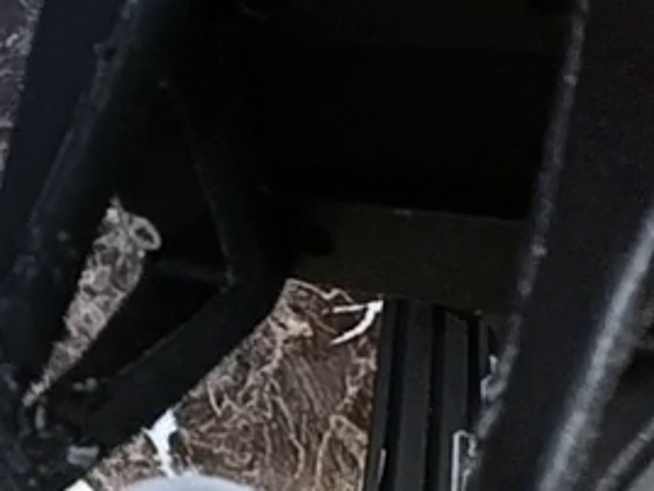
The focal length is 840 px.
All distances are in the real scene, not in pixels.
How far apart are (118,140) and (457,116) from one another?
0.050 meters

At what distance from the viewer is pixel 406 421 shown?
18.49 inches

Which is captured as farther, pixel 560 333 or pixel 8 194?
pixel 8 194

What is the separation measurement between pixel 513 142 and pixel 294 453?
31.7 centimetres

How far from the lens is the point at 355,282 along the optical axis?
144mm

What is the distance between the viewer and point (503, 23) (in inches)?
3.98

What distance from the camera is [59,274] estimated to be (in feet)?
0.295

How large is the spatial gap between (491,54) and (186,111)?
4.3 centimetres

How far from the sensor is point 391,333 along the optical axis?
507mm

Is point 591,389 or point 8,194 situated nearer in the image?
point 591,389

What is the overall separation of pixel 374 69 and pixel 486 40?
22 mm

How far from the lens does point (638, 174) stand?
0.228ft

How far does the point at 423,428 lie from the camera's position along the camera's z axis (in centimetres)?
47.4

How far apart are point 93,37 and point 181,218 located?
0.117 ft

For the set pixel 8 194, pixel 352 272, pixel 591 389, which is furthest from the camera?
pixel 352 272

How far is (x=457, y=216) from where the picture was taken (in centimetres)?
12.6

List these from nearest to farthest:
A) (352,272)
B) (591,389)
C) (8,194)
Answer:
(591,389), (8,194), (352,272)

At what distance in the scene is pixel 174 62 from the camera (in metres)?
0.108

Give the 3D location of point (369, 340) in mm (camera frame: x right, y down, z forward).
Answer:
(26, 56, 491)

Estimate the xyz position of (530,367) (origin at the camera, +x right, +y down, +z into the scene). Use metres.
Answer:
(0.016, 0.010, 0.064)

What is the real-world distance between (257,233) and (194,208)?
0.59 inches

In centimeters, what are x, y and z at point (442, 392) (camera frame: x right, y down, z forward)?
(7.1, 8.8, 50.0)
